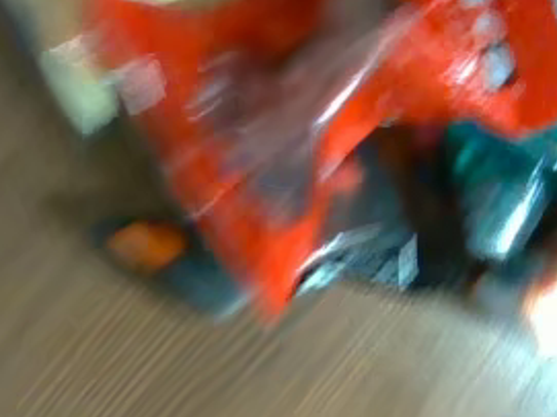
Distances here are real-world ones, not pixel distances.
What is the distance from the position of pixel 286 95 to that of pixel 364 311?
107 mm

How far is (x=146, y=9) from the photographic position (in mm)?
222

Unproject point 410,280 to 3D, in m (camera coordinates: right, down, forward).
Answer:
(0.053, 0.029, 0.265)

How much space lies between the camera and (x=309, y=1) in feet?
0.731

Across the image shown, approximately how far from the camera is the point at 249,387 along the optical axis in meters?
0.275

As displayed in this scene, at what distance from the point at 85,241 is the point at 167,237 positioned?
3.1 centimetres

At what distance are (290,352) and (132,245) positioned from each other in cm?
7.7

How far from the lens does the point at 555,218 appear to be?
0.275 m

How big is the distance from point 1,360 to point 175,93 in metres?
0.130

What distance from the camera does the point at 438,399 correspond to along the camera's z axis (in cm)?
28.4

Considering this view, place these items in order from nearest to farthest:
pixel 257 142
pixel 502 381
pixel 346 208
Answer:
pixel 257 142, pixel 346 208, pixel 502 381

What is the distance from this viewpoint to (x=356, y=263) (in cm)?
25.4

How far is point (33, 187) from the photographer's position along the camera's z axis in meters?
0.262

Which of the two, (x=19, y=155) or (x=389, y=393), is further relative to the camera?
(x=389, y=393)

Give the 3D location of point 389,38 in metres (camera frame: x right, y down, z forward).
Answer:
(0.036, -0.055, 0.214)

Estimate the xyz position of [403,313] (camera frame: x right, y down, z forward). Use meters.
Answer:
(0.054, 0.045, 0.280)

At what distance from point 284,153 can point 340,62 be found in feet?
0.111

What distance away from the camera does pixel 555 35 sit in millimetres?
226

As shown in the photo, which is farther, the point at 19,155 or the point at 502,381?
the point at 502,381

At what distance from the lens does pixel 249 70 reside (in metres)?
0.220

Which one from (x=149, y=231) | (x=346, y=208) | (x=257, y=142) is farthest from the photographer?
(x=149, y=231)

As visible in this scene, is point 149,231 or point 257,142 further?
point 149,231

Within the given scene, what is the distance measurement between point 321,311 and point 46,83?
13.9cm
